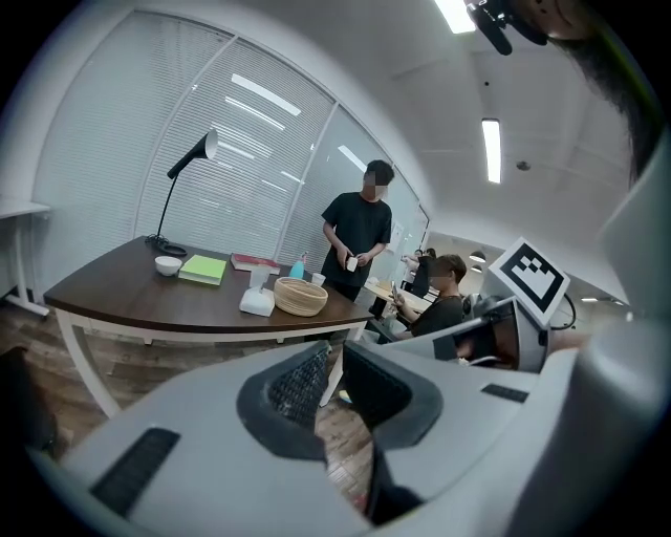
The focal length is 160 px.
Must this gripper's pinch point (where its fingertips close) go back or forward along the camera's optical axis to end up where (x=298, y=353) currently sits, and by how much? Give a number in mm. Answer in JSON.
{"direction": "back", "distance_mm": 23}

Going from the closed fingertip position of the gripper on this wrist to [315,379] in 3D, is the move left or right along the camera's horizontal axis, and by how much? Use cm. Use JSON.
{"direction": "left", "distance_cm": 2.0}

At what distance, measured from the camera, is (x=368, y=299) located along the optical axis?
2404 millimetres

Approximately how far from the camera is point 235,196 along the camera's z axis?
0.95m

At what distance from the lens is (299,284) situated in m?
0.67

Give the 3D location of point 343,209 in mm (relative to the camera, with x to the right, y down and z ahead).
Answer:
(63, -439, 1172)

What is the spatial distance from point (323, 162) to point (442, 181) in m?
3.13

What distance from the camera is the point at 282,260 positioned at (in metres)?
1.34

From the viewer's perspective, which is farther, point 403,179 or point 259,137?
point 403,179

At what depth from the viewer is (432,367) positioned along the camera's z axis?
65 mm

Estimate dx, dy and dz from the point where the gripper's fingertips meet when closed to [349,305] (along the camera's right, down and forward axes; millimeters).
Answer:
(69, 158, 721)

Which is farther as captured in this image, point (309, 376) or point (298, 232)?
point (298, 232)

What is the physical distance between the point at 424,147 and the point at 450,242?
2.66m

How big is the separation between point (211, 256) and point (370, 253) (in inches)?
42.93

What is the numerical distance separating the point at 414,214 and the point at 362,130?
1.80 m

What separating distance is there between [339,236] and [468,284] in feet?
14.88

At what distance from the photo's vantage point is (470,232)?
278.0cm

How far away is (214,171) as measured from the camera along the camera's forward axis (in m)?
0.80

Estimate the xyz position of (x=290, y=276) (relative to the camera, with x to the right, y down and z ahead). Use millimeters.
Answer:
(-258, 59, 903)

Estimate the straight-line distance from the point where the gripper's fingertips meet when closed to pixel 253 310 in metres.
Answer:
0.43

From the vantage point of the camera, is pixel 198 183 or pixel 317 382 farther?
pixel 198 183

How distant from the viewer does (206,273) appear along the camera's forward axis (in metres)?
0.50

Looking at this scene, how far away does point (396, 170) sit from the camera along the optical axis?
6.422 ft

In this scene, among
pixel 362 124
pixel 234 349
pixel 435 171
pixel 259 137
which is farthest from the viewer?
pixel 435 171

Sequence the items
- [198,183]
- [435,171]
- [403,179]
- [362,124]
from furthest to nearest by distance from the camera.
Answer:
[435,171], [403,179], [362,124], [198,183]

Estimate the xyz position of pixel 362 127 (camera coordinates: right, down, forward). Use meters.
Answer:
(0.294, -1.513, 1.382)

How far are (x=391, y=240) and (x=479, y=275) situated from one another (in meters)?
3.42
